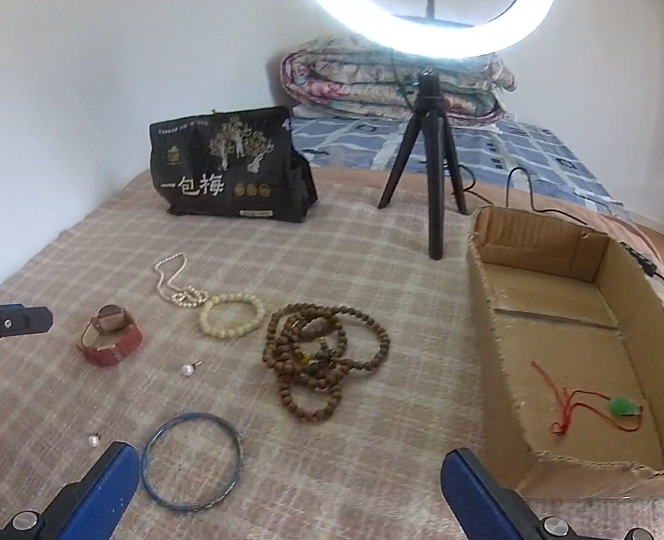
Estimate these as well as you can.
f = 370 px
From the lens, the point at (x=342, y=31) is about 1382 mm away.
The depth of the point at (x=314, y=344) is 275 mm.
Comparing the point at (x=86, y=508) with the point at (x=7, y=462), the object at greater depth is the point at (x=7, y=462).
